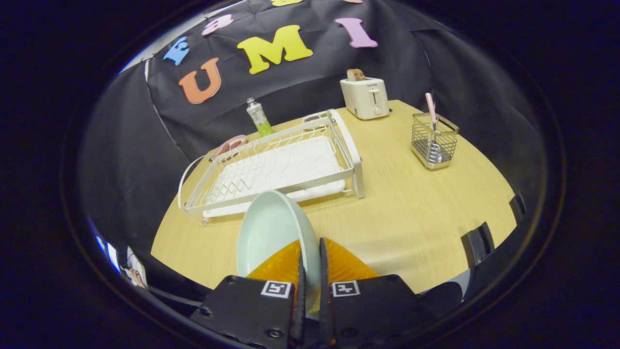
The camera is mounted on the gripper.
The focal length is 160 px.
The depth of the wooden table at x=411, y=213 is 0.224m.
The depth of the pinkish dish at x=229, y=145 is 0.694m.
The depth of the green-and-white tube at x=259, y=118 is 0.546m.
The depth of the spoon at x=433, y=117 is 0.244m.
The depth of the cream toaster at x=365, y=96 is 0.447m.
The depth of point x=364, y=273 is 0.077m.
